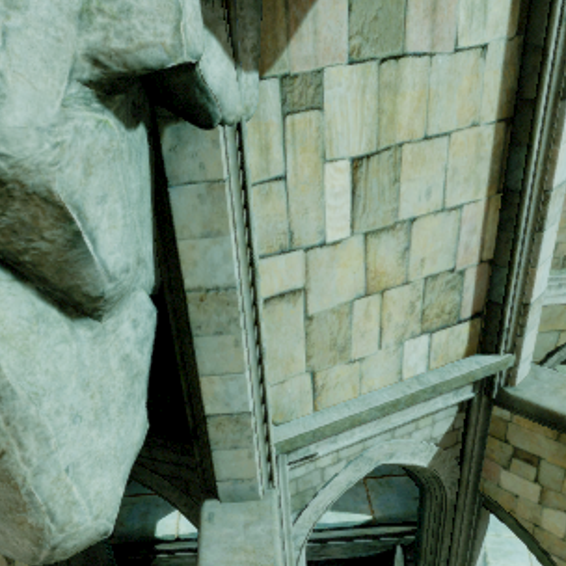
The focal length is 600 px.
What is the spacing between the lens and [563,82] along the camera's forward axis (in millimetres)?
6329

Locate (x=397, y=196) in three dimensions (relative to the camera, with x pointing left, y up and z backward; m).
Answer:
(-1.16, 0.87, -6.35)

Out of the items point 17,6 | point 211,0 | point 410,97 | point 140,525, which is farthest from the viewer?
point 140,525

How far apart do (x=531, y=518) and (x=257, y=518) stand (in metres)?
4.61

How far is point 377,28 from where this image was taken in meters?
5.51

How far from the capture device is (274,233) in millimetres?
5853

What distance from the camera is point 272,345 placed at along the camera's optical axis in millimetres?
6389

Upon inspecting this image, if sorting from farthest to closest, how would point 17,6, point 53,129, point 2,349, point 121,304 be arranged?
point 121,304
point 2,349
point 53,129
point 17,6

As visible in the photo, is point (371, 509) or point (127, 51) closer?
point (127, 51)

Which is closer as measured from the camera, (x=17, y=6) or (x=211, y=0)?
(x=17, y=6)

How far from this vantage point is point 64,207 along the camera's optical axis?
11.5 ft

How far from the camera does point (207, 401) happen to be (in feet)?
19.1

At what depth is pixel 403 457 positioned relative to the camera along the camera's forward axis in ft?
26.7

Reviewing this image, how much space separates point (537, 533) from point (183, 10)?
27.9 feet

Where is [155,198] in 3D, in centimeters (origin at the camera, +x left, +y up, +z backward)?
(109, 69, -505)

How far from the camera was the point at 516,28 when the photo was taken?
20.3 ft

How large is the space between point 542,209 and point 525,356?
2.11 metres

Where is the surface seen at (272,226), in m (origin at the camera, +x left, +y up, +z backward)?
(0.12, 0.52, -5.81)

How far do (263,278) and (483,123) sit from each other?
2812mm

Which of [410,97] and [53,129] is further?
[410,97]

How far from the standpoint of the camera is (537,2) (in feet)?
20.0

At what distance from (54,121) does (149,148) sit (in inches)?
56.1

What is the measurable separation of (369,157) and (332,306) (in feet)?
5.27
